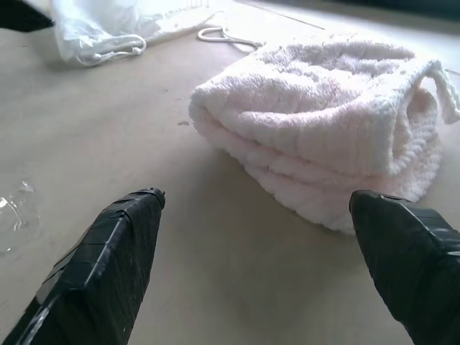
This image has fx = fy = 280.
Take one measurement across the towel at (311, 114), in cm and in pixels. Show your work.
True span ~ 14.1 cm
Opposite edges: (218, 75), (437, 167)
Span in pixels = sqrt((437 - 218)**2 + (167 - 75)**2) = 238 px
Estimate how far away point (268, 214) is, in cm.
15.6
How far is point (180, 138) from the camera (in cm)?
20.6
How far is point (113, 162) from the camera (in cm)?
19.6
